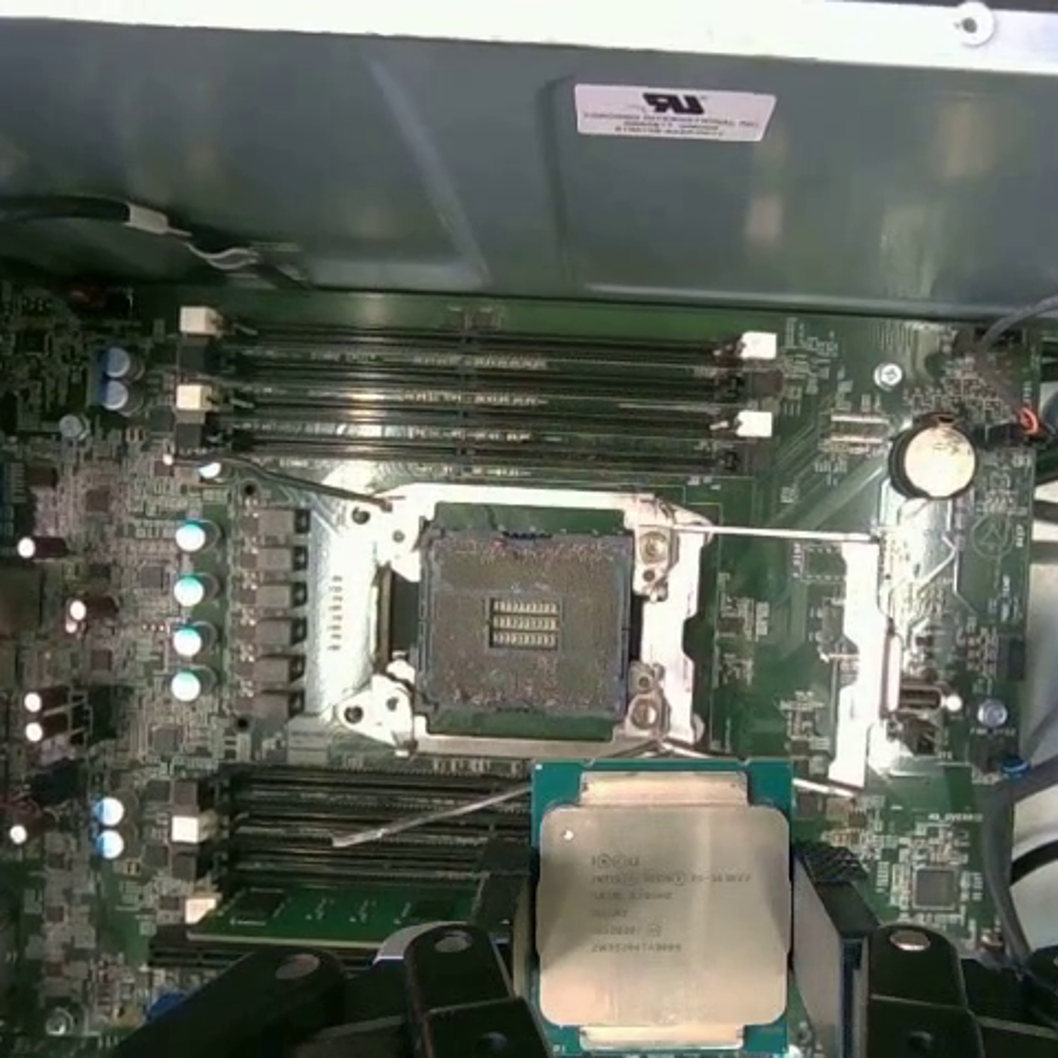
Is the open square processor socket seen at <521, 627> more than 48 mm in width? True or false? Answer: True
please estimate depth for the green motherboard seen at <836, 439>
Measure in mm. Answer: Depth: 248 mm.
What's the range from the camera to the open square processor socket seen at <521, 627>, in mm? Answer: 246 mm.
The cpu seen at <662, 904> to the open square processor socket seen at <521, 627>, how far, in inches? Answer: About 4.5 in, straight-line.
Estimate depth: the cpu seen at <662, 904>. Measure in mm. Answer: It's 144 mm away.
